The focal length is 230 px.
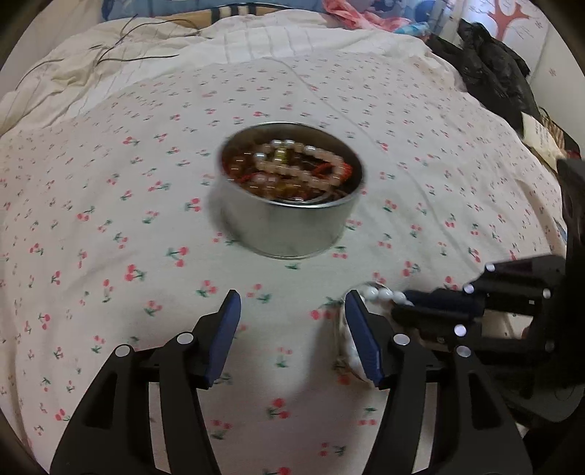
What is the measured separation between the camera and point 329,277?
14.5 centimetres

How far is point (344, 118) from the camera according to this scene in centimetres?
24.4

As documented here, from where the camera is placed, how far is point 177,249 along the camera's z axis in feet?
0.456

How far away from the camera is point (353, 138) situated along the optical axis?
0.729 feet

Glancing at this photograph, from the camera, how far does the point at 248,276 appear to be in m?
0.138

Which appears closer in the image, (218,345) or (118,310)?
(218,345)

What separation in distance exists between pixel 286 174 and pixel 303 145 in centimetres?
3.0

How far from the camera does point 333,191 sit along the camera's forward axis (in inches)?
5.75

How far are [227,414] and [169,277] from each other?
0.303 feet

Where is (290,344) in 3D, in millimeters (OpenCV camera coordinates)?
(0, 63, 122)

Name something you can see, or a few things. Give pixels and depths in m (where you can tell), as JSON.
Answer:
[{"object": "round tin", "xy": [288, 223], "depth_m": 0.121}, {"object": "white bead bracelet", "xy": [380, 292]}, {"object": "cherry-print bedspread", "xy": [109, 219], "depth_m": 0.142}]

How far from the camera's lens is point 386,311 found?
137 mm

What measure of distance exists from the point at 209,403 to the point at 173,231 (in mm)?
117

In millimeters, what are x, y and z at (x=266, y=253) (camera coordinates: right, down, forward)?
(-16, 10, 147)

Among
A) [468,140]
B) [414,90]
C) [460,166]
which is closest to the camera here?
[460,166]

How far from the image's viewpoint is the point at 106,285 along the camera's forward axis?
0.395 ft

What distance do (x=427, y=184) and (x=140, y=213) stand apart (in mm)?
263

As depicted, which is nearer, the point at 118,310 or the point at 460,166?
the point at 118,310
